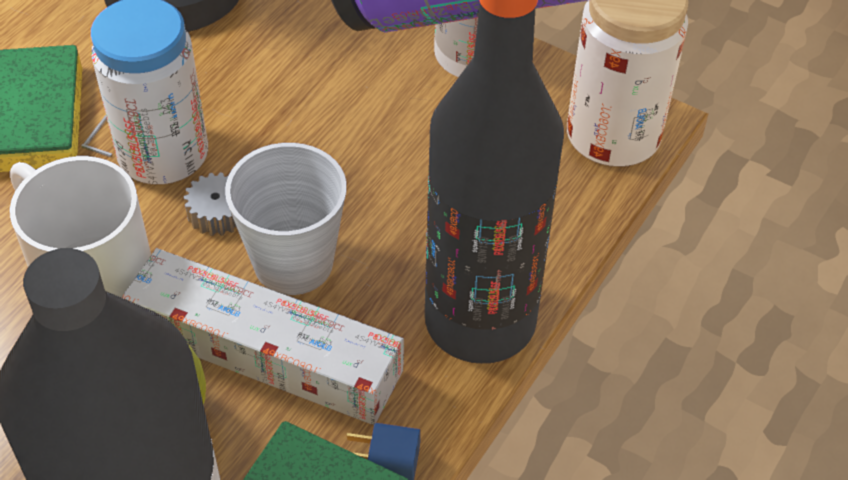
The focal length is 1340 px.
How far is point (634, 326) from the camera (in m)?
2.021
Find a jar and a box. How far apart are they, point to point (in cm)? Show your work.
Jar: at (149, 90), depth ~ 88.9 cm
Box: at (273, 336), depth ~ 84.5 cm
Difference across the image ~ 18.2 cm
Depth difference = 88.9 - 84.5 = 4.4 cm
Straight-line distance = sqrt(difference across the image**2 + depth difference**2) = sqrt(18.2**2 + 4.4**2) = 18.7 cm
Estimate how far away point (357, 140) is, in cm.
100.1
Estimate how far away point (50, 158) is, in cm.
96.8
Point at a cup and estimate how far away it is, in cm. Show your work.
Position in the image: (288, 204)
Edge pixels: (268, 288), (294, 143)
Apparent size = sqrt((294 - 268)**2 + (288 - 143)**2) = 147 px
True size ~ 10.0 cm
Distance from the camera = focal length * true size / apparent size = 1340 * 10.0 / 147 = 91.2 cm
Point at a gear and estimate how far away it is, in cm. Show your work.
Position in the image: (209, 205)
Edge pixels: (203, 177), (213, 233)
Apparent size = sqrt((213 - 203)**2 + (233 - 177)**2) = 57 px
True size ~ 4.2 cm
Distance from the camera = focal length * true size / apparent size = 1340 * 4.2 / 57 = 98.7 cm
